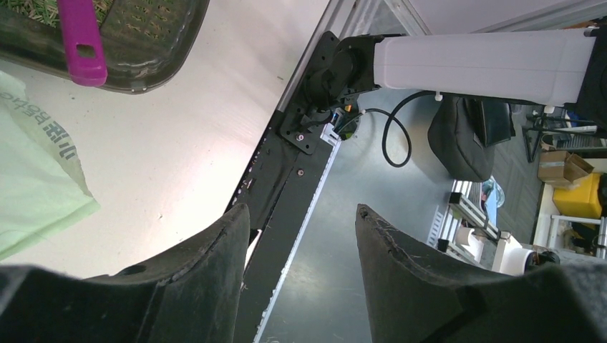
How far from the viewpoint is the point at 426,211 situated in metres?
0.69

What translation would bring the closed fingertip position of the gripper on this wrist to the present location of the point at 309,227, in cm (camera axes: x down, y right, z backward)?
(7.0, 0.9, -34.3)

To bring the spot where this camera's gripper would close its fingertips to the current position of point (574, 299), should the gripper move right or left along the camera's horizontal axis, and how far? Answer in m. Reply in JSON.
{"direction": "right", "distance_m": 0.030}

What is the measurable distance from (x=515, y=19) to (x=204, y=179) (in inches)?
25.12

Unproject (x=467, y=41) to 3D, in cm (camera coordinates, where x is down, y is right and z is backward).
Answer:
(-12.0, 14.7, -27.7)

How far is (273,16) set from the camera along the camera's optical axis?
44.8cm

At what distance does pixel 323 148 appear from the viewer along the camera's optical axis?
0.50 meters

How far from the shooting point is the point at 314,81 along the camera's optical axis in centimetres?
44.9

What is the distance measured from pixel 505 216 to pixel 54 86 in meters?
3.54

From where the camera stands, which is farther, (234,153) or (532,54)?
(234,153)

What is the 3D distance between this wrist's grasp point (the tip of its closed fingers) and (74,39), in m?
0.21

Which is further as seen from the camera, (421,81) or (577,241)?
(577,241)

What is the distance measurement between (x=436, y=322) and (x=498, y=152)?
3347mm

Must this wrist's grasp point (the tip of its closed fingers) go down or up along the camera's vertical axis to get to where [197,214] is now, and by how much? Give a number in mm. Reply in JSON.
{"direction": "down", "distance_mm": 35}

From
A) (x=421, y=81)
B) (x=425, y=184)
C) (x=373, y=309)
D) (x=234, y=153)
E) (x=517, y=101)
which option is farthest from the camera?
(x=425, y=184)

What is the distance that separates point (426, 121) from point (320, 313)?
46.0 centimetres

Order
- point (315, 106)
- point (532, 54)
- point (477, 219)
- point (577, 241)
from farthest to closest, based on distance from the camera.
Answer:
point (577, 241)
point (477, 219)
point (315, 106)
point (532, 54)

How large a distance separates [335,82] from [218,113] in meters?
0.16

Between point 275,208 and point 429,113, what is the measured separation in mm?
444

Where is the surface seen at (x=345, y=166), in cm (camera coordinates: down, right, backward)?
(-1.0, 7.0, -53.7)

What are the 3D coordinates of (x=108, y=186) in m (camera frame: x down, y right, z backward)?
(0.015, -0.212, -0.329)

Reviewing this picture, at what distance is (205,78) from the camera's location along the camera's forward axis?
390mm

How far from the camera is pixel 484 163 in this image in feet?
2.27

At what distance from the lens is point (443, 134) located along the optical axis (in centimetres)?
64.6

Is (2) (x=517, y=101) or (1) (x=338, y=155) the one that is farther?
(1) (x=338, y=155)

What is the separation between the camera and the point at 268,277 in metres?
0.45

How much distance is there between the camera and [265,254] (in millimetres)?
444
